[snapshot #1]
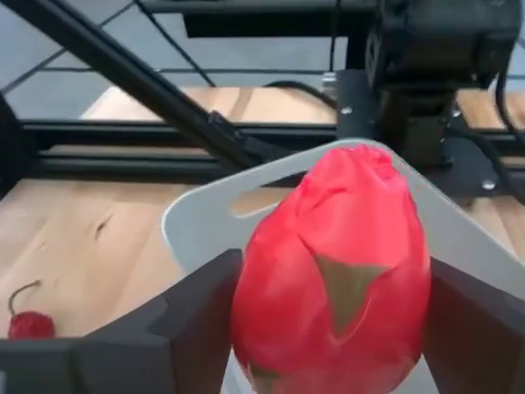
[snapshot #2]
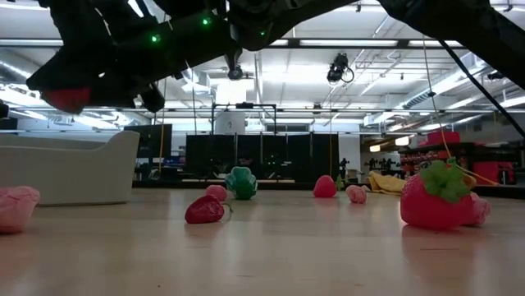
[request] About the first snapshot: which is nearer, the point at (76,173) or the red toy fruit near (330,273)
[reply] the red toy fruit near (330,273)
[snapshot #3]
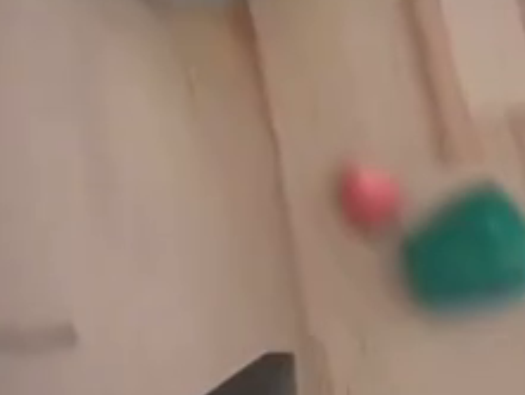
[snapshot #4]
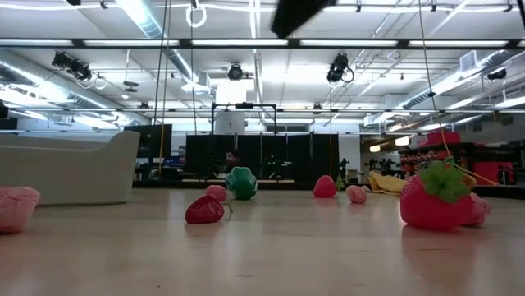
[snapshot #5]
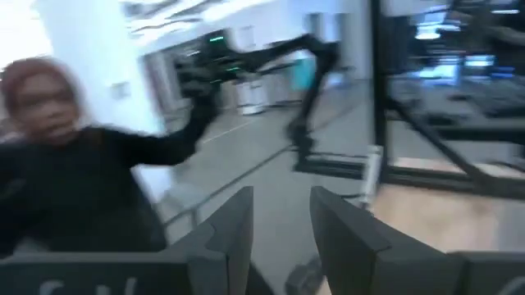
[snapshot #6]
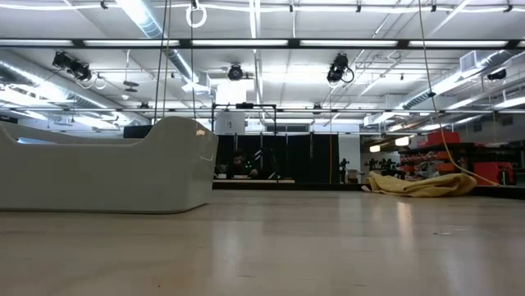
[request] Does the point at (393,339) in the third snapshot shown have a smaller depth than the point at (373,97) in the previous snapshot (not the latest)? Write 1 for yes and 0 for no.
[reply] 1
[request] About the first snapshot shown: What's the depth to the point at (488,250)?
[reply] 0.153 meters
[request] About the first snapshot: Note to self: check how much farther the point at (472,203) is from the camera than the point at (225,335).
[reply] 0.190 meters
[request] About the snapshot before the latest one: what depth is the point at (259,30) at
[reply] 3.864 meters
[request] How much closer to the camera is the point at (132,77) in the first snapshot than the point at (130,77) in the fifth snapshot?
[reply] 2.546 meters
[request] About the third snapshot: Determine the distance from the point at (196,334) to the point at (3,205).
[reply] 0.085 meters
